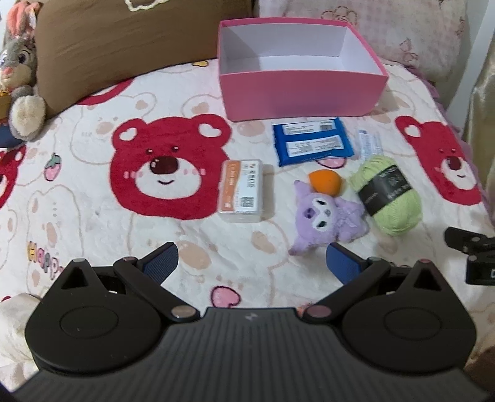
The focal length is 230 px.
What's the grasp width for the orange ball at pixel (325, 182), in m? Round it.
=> around 0.04 m
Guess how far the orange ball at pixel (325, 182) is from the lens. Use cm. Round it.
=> around 32 cm
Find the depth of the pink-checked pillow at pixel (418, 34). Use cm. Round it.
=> around 38 cm
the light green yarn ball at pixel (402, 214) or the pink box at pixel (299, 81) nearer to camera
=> the light green yarn ball
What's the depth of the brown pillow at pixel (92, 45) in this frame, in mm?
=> around 373 mm
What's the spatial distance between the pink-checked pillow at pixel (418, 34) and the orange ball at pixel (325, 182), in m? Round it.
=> around 0.54 m
